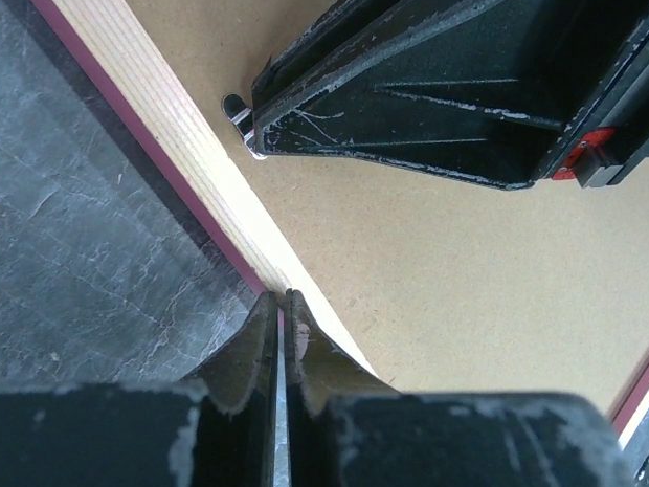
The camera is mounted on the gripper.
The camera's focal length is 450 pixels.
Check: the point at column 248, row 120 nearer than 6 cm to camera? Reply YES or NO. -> NO
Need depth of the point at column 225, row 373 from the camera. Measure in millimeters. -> 80 mm
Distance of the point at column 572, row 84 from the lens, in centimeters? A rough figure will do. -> 11 cm
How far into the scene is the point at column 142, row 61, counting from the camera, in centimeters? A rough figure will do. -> 11 cm
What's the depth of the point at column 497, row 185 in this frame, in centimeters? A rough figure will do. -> 13 cm
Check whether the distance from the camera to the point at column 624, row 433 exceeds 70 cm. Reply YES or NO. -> NO
